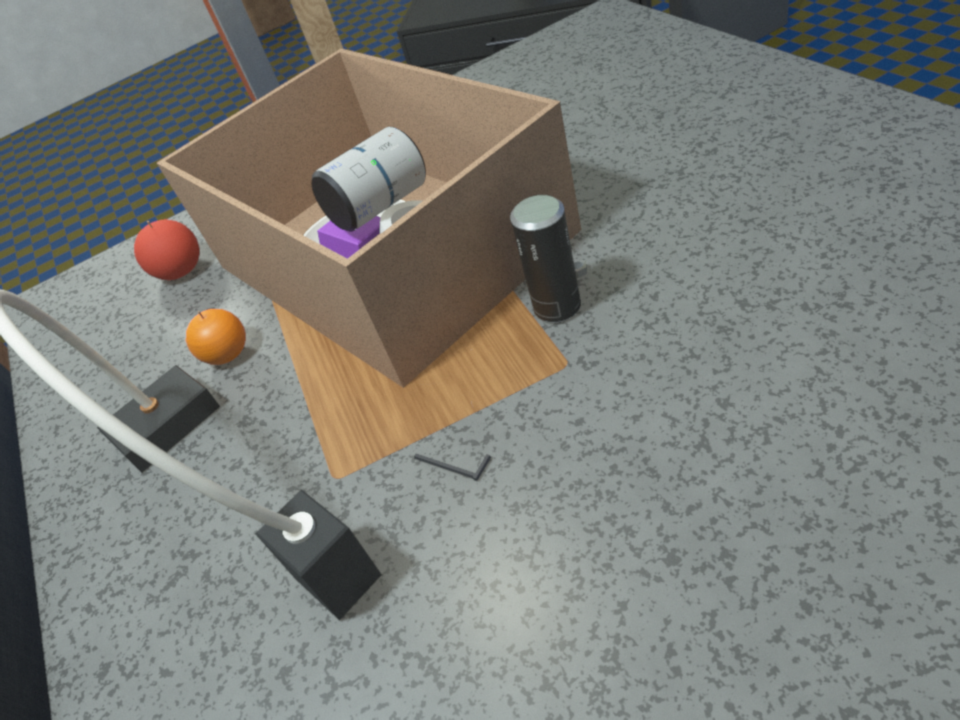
[request] Work out how far the spot at pixel x=415, y=172 is from the camera's viewpoint. A rough figure will do.
[reply] 808 mm
[request] Work out how far the can located at x=369, y=179 is from the camera's viewpoint. A rough figure will do.
[reply] 774 mm
[request] Work out how far the hex key located at x=455, y=468 is from the camera's viewpoint. A rough figure will do.
[reply] 684 mm
[request] Work out how far the spot at pixel x=410, y=406 is from the camera's viewpoint. A rough figure will do.
[reply] 758 mm
[request] Work out how far the spot at pixel x=332, y=505 is from the camera's viewpoint. A rough figure will do.
[reply] 695 mm
[request] Work out how far the spot at pixel x=283, y=92 is from the camera's viewpoint. A rough figure will do.
[reply] 971 mm
